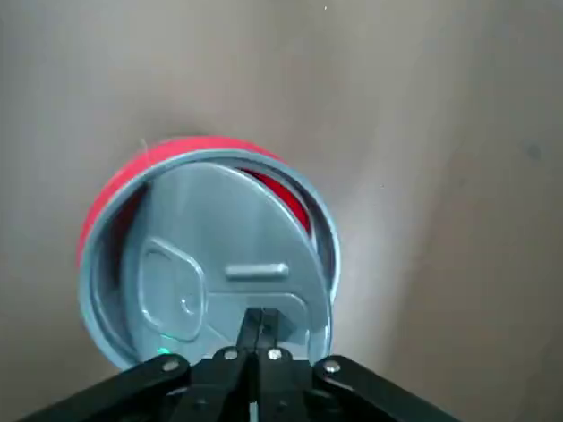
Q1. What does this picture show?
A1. A black gripper is at a round red container with a silvery rim and a grey disc-shaped lid sitting askew in its opening.

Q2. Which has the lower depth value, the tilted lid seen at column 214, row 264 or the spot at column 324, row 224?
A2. Pretty sure it's the tilted lid seen at column 214, row 264.

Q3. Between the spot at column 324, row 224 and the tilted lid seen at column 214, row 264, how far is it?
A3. Roughly 80mm in a straight line.

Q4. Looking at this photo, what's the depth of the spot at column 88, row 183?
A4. Its depth is about 363mm.

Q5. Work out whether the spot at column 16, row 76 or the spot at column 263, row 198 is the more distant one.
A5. The spot at column 16, row 76 is further away.

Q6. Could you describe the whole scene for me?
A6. A round red container with a silvery rim stands on a plain, brownish surface, with a grey lid tilted across its opening. A black gripper reaches in from the bottom edge, its tips at the lid. There is a small green glow near the gripper, and the rest of the surface is mostly bare.

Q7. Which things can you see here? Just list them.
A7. Red container, grey lid, black gripper, plain brownish surface

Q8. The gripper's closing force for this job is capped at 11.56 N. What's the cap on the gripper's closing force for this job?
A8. The closing force is capped at 11.56 N.

